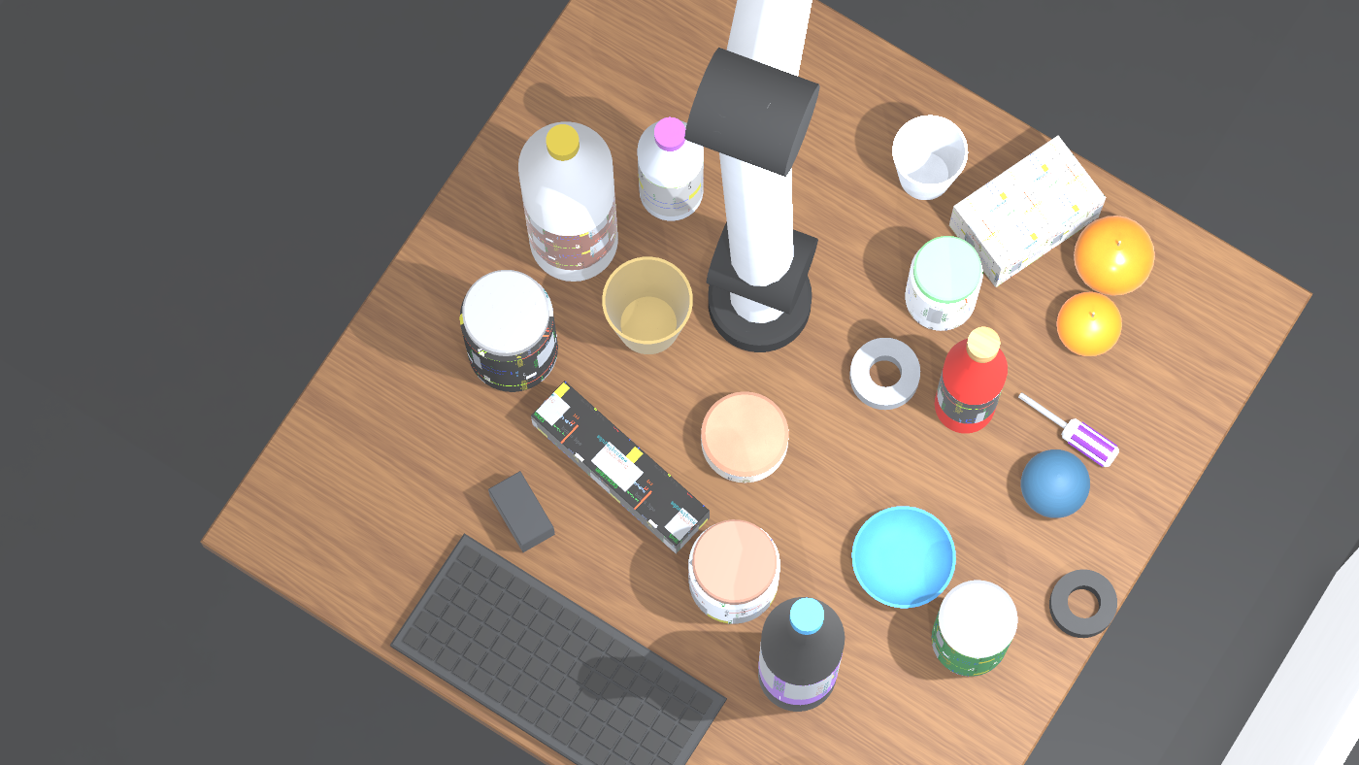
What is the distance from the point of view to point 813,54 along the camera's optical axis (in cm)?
353.4

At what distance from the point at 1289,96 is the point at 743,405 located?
133.8 cm

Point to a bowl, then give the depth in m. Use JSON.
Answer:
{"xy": [904, 556], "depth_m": 3.401}

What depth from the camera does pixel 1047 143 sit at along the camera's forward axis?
135.41 inches

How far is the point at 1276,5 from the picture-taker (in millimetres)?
4501

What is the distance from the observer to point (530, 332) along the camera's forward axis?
3315 millimetres

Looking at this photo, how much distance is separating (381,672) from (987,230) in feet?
3.958

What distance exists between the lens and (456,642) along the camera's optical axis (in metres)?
3.369

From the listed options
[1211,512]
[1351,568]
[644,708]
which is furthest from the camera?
[1211,512]

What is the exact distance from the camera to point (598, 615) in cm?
339.2

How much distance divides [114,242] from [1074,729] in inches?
52.95

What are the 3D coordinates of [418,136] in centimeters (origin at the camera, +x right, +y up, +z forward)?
(-33.1, 31.3, 446.1)

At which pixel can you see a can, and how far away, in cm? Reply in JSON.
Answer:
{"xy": [745, 437], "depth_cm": 339.9}

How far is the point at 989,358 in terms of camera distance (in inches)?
126.80

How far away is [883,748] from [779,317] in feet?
1.414

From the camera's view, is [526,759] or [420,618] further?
[526,759]

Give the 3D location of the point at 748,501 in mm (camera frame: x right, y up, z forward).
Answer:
(68, -116, 3419)

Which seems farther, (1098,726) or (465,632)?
(1098,726)

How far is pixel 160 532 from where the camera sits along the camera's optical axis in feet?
14.220
